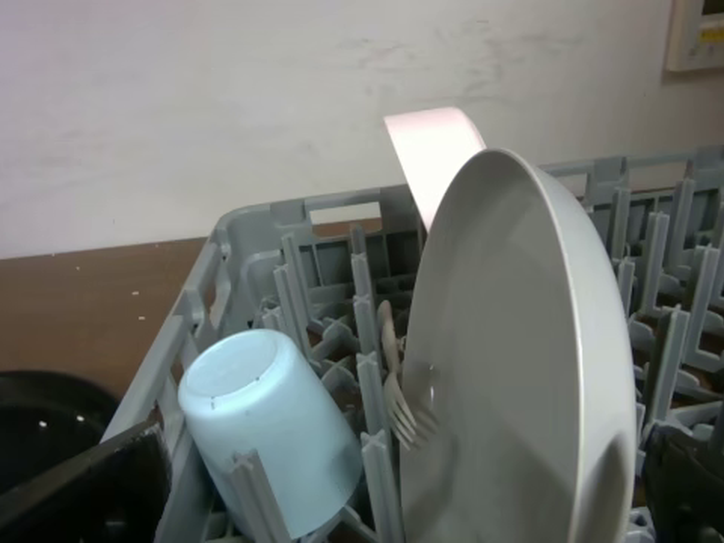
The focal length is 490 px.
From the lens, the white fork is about 0.26 meters away.
